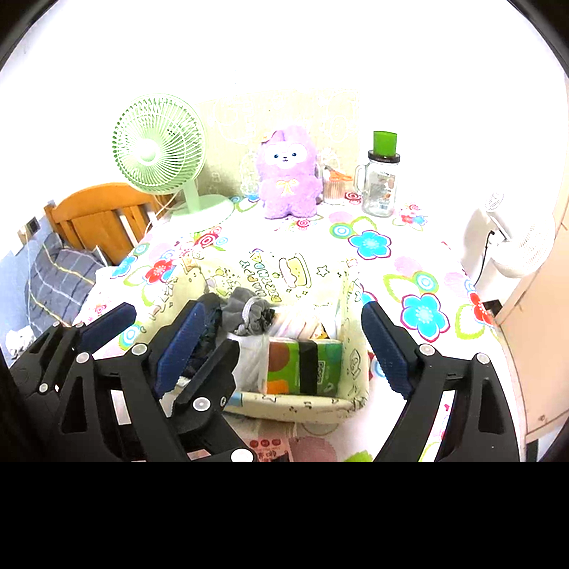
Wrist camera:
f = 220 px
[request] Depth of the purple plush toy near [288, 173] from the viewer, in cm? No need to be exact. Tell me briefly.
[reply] 46 centimetres or so.
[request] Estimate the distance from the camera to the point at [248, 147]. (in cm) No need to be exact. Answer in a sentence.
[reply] The camera is 55 centimetres from the point at [248, 147].
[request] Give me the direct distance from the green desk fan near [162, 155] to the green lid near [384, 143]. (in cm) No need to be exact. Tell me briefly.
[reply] 42 centimetres
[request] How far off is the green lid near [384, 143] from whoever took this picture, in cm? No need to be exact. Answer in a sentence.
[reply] That's 38 centimetres.
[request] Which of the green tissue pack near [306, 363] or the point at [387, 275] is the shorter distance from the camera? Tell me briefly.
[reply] The green tissue pack near [306, 363], it seems.
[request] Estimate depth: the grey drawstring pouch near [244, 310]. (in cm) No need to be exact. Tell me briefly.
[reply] Depth: 21 centimetres.
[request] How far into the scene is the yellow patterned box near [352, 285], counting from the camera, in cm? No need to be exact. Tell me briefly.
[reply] 19 centimetres.
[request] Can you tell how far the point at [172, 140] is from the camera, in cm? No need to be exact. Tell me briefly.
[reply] Somewhere near 34 centimetres.
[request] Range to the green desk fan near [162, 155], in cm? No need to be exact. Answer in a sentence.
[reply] It's 34 centimetres away.
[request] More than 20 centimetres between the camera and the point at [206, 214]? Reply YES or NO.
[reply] YES.
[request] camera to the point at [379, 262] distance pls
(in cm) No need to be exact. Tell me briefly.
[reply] About 35 centimetres from the camera.
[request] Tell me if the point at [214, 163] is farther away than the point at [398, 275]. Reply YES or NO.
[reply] YES.
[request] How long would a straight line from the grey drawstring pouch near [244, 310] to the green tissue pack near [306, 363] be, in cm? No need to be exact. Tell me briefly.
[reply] Roughly 9 centimetres.
